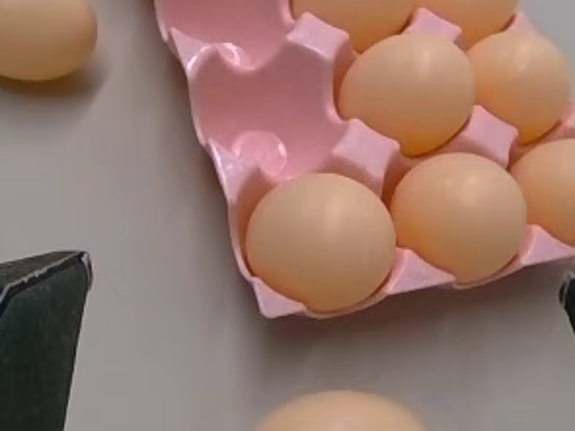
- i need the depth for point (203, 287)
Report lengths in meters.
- 0.226m
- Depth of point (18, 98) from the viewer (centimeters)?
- 25.3cm
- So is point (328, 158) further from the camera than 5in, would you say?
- yep
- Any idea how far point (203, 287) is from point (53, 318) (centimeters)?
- 14.0cm
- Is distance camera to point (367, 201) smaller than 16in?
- yep
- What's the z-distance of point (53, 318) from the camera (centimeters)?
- 8.6cm
